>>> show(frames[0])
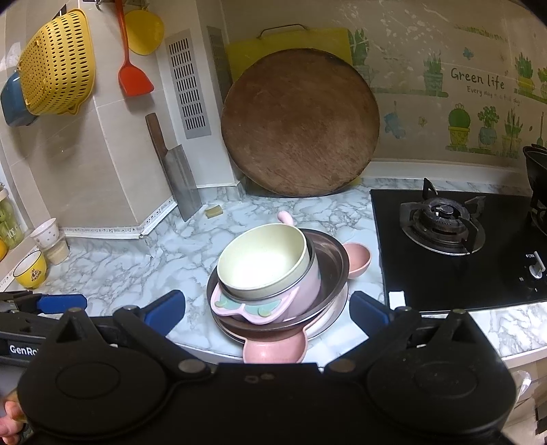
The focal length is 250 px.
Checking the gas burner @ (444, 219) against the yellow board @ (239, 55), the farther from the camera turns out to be the yellow board.
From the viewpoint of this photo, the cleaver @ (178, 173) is 641 mm away.
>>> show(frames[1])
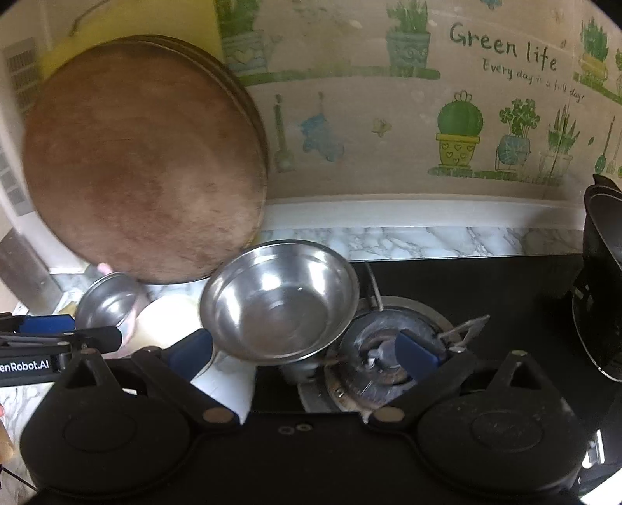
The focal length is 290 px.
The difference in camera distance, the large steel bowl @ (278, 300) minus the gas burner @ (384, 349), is 100 mm.
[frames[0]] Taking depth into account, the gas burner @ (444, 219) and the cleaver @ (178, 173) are 644 mm apart.
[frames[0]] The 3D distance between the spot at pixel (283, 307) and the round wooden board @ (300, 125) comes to 453 mm.
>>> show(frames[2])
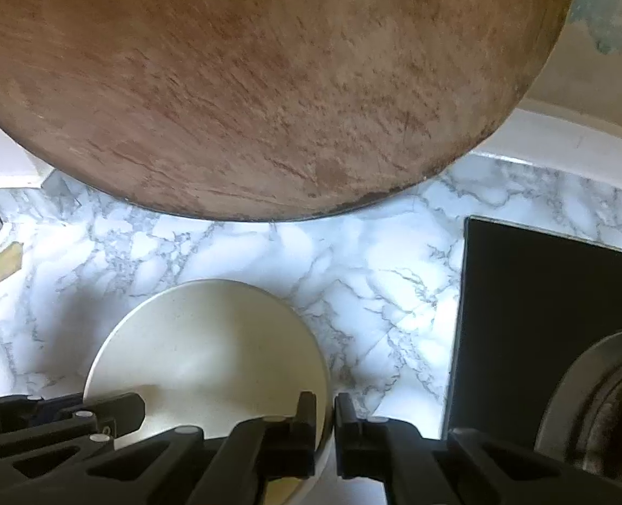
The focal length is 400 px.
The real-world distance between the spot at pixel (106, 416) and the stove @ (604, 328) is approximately 295 mm.
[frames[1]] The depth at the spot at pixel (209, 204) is 342 mm.
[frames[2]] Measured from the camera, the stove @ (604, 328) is 215 mm away.
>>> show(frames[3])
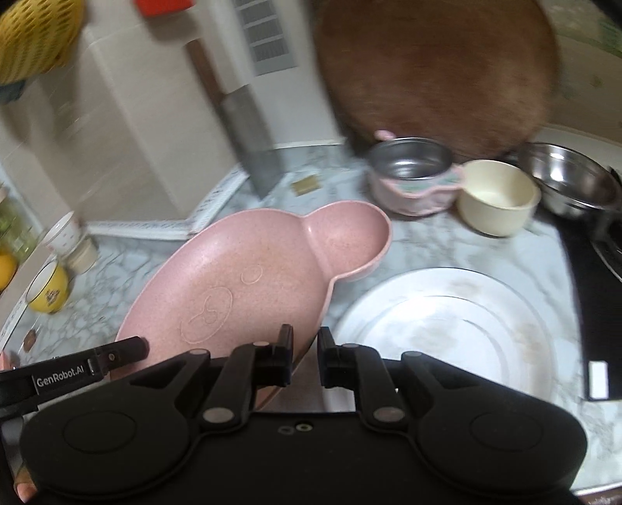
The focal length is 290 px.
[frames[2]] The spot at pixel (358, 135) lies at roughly 224 mm from the camera.
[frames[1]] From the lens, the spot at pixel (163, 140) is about 269 mm away.
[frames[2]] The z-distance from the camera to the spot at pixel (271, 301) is 167 mm.
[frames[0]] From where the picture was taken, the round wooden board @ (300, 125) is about 560 mm away.
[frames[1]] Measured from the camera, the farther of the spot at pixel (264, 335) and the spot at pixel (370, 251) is the spot at pixel (370, 251).
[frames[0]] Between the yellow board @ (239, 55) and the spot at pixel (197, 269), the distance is 567 mm.
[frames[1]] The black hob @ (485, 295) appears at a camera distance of 360 mm.
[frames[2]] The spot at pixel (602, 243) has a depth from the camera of 262 mm.
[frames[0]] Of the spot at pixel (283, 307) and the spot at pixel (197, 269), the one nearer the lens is the spot at pixel (283, 307).
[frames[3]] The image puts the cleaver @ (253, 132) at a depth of 458 mm.
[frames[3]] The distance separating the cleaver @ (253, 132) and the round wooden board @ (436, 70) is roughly 315 mm.
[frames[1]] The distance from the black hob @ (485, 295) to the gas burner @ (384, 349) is 198 mm.
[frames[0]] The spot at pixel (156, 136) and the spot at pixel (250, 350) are 532 mm apart.
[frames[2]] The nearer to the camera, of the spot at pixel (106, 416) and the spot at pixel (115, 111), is the spot at pixel (106, 416).
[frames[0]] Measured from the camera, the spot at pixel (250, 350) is 266 mm away.
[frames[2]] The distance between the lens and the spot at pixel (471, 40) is 160 mm.
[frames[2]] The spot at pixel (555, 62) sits 251 mm from the camera.
